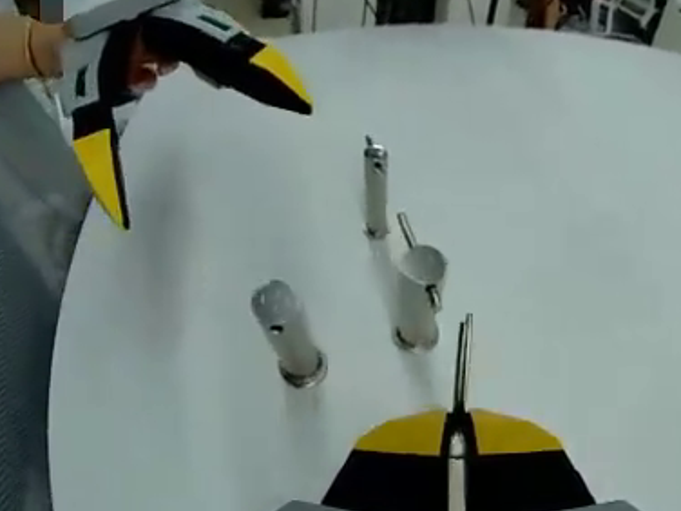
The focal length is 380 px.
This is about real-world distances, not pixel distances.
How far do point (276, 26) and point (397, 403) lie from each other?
126.36 inches

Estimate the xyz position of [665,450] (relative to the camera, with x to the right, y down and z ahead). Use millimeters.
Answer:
(171, 116, 136)

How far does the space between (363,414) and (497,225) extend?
0.16m

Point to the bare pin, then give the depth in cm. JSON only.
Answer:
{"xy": [287, 332], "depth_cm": 15.3}

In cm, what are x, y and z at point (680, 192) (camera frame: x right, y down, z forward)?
(32.3, -6.0, 25.9)

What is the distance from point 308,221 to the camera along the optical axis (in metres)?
0.27

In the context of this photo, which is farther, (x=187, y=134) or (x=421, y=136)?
(x=187, y=134)

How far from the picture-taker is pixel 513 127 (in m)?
0.33

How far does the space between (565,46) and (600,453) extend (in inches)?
24.75

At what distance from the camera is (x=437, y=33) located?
0.50 meters

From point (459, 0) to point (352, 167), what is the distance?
1947 millimetres

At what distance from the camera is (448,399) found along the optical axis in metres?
0.18

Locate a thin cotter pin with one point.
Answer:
[462, 361]

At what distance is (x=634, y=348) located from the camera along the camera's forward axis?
0.588 feet

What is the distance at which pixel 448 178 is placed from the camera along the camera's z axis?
286mm

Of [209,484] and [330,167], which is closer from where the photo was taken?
[209,484]

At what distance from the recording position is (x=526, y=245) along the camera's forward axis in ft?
0.78

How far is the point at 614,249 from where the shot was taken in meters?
0.23

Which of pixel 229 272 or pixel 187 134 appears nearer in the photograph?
pixel 229 272
